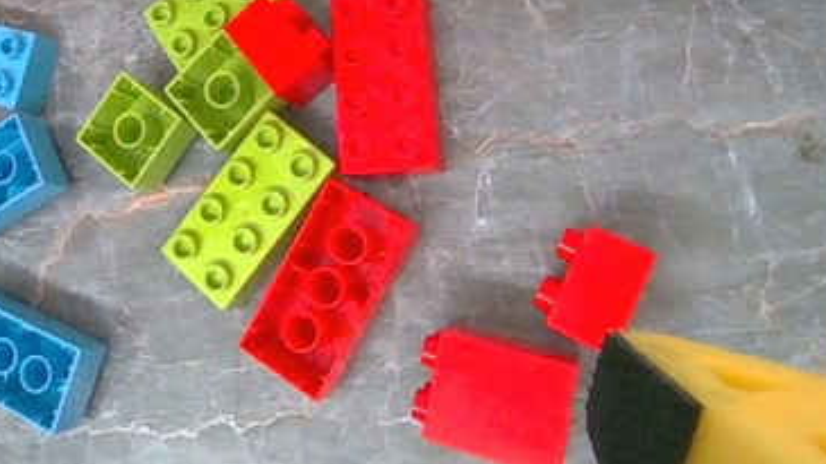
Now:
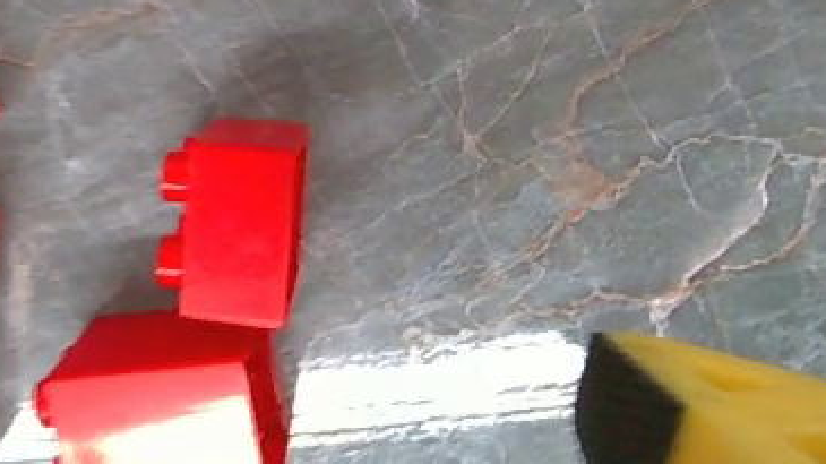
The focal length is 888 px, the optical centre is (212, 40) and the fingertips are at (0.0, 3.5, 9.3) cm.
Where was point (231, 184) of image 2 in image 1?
[606, 261]
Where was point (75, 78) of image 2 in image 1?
[503, 169]
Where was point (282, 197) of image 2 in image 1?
[636, 283]
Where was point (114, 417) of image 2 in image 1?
[476, 374]
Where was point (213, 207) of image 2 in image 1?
[590, 270]
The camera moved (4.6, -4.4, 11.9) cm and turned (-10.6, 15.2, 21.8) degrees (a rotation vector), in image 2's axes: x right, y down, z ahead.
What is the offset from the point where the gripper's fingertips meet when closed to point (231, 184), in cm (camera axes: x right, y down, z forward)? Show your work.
Match in image 1: (606, 261)
Lens distortion: small
Corrected for the turn = (606, 261) rotated by (10.6, -15.2, -21.8) degrees = (367, -19)
Disparity in y = -19 - 184 = -203 px
Pixels from centre = -19 - 40 = -59 px
Depth = (focal length * move down - pixels from centre * move ahead) / disparity = (888 * (-4.4) - (-59) * 11.9) / (-203) = (-3907.2 - (-702.1)) / (-203) = -3205.1 / (-203) = 15.8 cm
Right of the camera = (x - centre x) * depth / focal length = (231 - 212) * 15.8 / 888 = 0.3 cm
Down from the camera = (y - centre y) * depth / focal length = (184 - 40) * 15.8 / 888 = 2.6 cm
Offset = (right, down, depth) - fingertips = (0.3, 2.6, 15.8) - (0.0, 3.5, 9.3) = (0.3, -0.9, 6.5) cm
Between the fingers? no
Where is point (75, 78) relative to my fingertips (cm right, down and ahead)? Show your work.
Match in image 1: (503, 169)
Lens distortion: small
Corrected for the turn = (503, 169) rotated by (10.6, -15.2, -21.8) degrees = (257, -64)
Disparity in x = 257 - 75 = 182 px
Pixels from centre = 257 - 212 = 45 px
Depth = (focal length * move right - pixels from centre * move ahead) / disparity = (888 * 4.6 - 45 * 11.9) / 182 = (4084.8 - 535.5) / 182 = 3549.3 / 182 = 19.5 cm
Right of the camera = (x - centre x) * depth / focal length = (75 - 212) * 19.5 / 888 = -3.0 cm
Down from the camera = (y - centre y) * depth / focal length = (78 - 40) * 19.5 / 888 = 0.8 cm
Offset = (right, down, depth) - fingertips = (-3.0, 0.8, 19.5) - (0.0, 3.5, 9.3) = (-3.0, -2.7, 10.2) cm
Between the fingers? no
